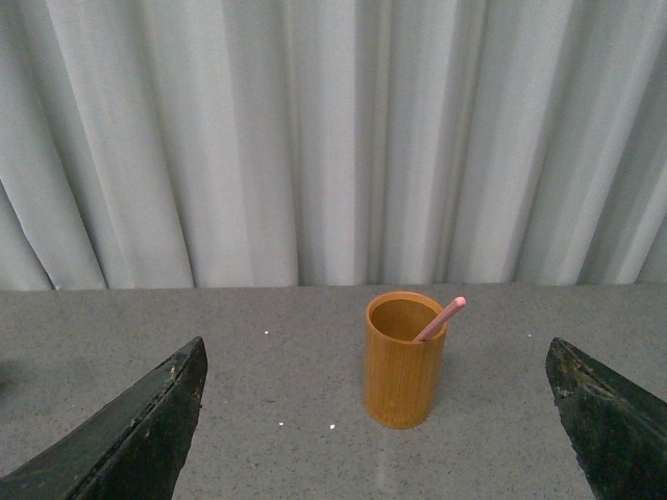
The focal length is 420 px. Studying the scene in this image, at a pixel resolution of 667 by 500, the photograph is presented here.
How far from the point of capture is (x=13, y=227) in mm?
606

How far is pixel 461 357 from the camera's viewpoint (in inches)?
21.29

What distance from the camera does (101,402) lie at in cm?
48.1

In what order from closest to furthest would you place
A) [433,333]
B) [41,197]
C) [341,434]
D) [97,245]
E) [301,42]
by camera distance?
[433,333]
[341,434]
[301,42]
[41,197]
[97,245]

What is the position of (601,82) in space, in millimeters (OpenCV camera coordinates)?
(354, -228, 542)

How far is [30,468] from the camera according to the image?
0.063 metres

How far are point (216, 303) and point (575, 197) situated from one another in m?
0.570

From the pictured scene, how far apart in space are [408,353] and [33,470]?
0.351 m

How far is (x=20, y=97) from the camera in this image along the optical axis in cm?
51.4

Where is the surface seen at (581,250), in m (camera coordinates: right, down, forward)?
(0.396, -0.008, 0.660)

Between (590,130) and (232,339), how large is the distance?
57.6 cm

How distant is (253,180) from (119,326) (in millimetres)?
286

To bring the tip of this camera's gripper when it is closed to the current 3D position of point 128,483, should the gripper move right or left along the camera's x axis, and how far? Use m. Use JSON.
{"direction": "left", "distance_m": 0.043}

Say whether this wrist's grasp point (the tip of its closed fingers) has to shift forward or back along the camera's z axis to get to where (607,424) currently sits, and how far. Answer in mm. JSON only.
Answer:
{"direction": "back", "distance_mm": 21}

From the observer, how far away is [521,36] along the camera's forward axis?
0.518 m

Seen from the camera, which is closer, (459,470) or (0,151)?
(459,470)

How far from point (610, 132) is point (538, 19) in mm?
184

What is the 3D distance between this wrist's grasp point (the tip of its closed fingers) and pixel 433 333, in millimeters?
291

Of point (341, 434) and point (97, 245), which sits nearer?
point (341, 434)

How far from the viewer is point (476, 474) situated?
1.331ft

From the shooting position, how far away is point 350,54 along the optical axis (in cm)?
50.6

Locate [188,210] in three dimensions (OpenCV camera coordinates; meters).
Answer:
(-0.223, -0.068, 0.633)

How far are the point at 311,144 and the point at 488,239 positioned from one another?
0.317 metres

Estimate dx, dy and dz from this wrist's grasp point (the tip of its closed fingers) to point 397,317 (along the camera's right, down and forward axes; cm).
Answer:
(6.2, 4.6, 35.8)

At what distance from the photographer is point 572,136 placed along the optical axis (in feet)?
1.959

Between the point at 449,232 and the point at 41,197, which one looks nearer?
the point at 41,197

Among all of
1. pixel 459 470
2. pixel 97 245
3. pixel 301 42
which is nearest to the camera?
pixel 459 470
